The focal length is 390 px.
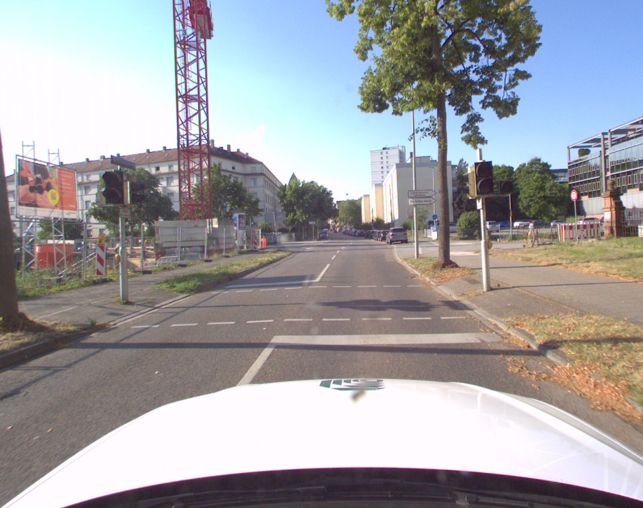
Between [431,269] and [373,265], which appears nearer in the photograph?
[431,269]

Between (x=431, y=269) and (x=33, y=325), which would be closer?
(x=33, y=325)

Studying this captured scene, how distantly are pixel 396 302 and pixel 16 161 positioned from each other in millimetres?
13561

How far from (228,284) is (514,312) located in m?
9.53

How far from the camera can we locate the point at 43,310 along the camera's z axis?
27.7 feet

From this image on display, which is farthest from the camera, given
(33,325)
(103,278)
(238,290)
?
(103,278)

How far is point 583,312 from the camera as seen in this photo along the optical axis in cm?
593

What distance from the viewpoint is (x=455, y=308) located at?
7551mm

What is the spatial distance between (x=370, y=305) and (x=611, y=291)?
15.5ft

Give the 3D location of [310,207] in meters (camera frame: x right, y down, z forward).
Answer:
(-1.63, -8.16, 68.35)

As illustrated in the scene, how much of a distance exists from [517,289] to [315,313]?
4305 mm

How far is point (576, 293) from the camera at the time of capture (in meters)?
7.32

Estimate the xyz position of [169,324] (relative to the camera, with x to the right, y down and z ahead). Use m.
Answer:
(-2.73, 1.26, 7.35)

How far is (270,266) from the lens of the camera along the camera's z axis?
64.4 feet

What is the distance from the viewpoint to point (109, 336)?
22.1 feet

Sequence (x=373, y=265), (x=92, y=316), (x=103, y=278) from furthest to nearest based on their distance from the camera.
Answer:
(x=373, y=265)
(x=103, y=278)
(x=92, y=316)

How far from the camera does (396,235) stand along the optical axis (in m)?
40.0

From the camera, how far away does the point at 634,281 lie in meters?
8.07

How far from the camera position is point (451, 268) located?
12.3 meters

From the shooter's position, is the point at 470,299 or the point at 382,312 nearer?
the point at 382,312

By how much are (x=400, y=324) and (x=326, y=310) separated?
1834mm

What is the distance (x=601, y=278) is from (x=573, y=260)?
3.69m

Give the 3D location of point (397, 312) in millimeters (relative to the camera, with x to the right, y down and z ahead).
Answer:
(1449, 1076, 7282)
